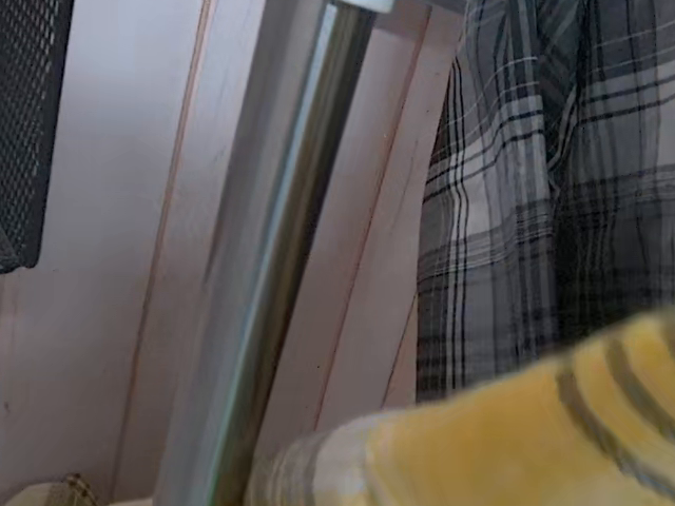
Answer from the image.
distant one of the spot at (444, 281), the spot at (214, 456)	the spot at (444, 281)
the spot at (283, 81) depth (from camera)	0.156 metres
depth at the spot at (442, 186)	0.359 metres
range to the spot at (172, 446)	0.198 metres
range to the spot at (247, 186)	0.167 metres
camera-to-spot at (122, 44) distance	0.390 metres
